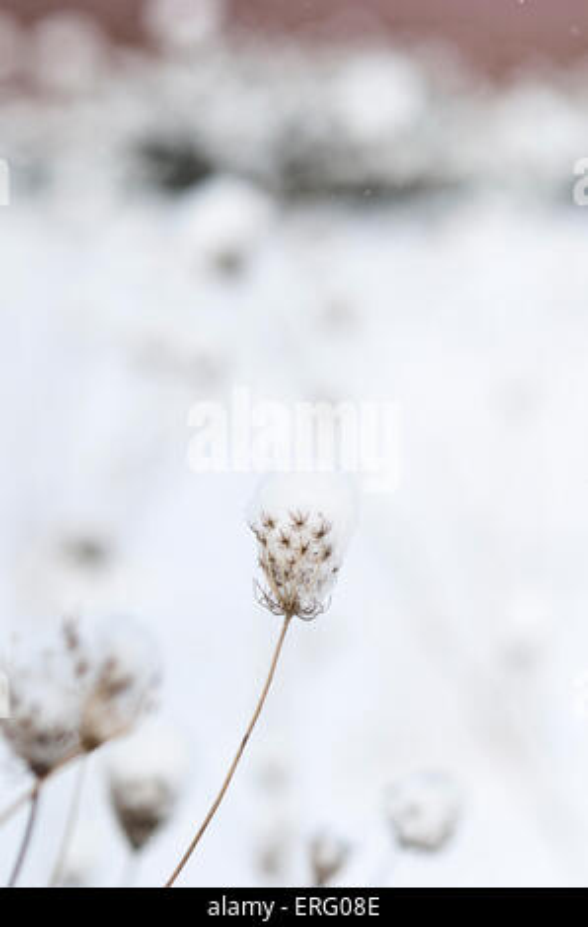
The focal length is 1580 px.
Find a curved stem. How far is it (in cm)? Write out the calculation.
Position in the image: (235, 758)
Endpoints: (170, 886), (291, 616)
Size in the image = sqrt((291 - 170)^2 + (886 - 616)^2) = 296 px
Actual size: about 12.5 cm
Distance from the camera = focal length * actual size / size in the image = 1580 * 12.5 / 296 = 66.7 cm
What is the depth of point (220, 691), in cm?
103.1
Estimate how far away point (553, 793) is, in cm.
104.1
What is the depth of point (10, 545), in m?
1.05
